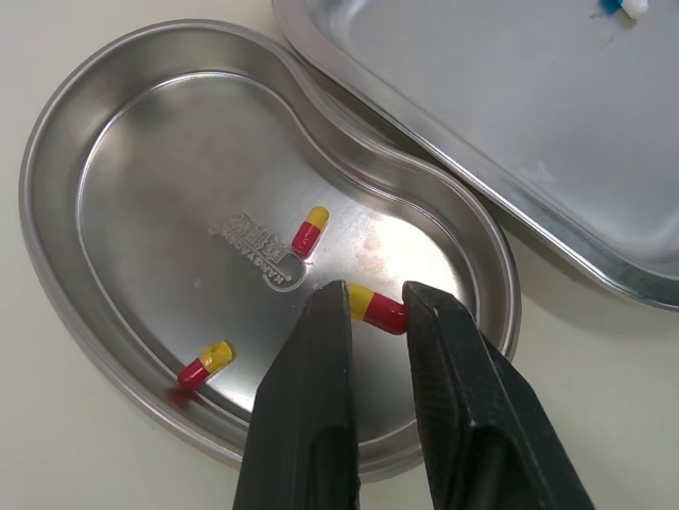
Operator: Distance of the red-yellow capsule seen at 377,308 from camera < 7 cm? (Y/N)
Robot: N
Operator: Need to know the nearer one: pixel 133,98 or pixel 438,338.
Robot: pixel 438,338
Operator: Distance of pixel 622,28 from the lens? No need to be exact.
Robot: 18 cm
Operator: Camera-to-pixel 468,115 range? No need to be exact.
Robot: 17 cm
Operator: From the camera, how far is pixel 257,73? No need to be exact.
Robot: 17 cm
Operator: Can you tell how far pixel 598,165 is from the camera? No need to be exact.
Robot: 16 cm
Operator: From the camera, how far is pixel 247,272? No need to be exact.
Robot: 15 cm
